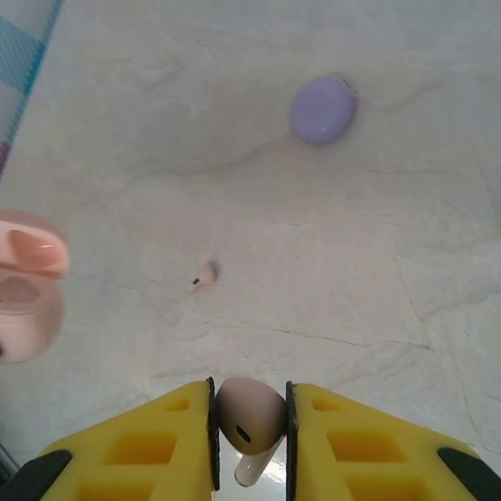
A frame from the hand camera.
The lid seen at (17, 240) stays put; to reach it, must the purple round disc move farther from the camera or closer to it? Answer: closer
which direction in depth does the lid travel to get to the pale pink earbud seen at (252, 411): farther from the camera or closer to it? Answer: closer
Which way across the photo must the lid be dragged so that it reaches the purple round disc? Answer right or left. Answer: right
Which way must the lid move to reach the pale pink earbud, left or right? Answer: right
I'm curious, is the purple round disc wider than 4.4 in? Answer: No
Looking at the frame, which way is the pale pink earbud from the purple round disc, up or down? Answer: down
